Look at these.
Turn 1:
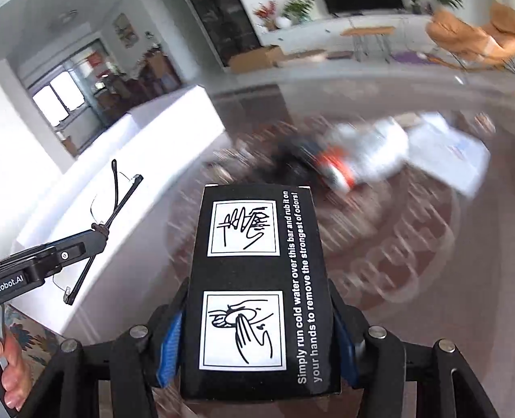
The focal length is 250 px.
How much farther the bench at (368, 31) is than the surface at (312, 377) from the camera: 153.5 centimeters.
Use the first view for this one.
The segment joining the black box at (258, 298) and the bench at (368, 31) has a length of 240.4 centimeters.
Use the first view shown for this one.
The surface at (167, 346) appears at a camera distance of 6.9 centimeters.
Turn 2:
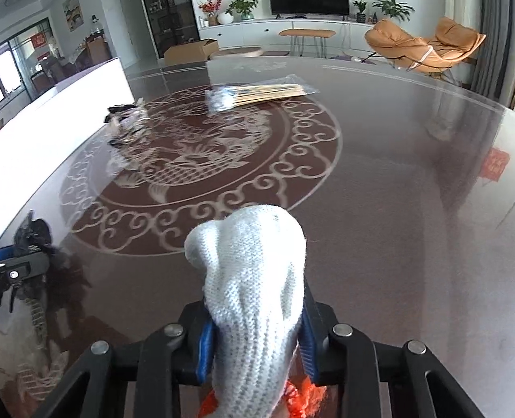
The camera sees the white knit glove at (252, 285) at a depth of 8.4 centimeters.
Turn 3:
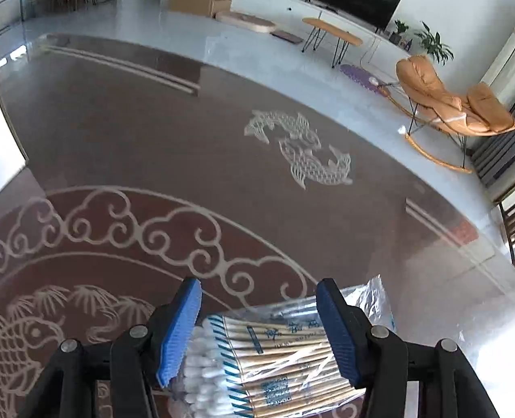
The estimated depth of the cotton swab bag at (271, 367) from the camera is 10.7 centimeters.
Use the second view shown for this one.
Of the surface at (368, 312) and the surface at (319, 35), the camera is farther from the surface at (319, 35).
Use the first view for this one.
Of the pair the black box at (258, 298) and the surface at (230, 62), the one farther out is the surface at (230, 62).
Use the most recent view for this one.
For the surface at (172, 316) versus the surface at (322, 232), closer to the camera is the surface at (172, 316).
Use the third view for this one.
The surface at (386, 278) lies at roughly 17.5 centimeters from the camera.
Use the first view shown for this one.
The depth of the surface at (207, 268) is 9.8 centimeters.
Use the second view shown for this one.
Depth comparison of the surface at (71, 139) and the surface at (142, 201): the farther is the surface at (71, 139).
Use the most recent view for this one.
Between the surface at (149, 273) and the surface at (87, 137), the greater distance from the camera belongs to the surface at (87, 137).
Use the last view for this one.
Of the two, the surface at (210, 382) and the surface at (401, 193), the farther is the surface at (401, 193).
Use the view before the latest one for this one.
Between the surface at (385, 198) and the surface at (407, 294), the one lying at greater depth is the surface at (385, 198).
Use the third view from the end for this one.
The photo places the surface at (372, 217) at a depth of 19.9 centimeters.
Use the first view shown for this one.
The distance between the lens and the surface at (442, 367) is 4.8 centimeters.
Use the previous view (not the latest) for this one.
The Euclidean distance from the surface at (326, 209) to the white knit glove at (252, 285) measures 11.0 centimeters.
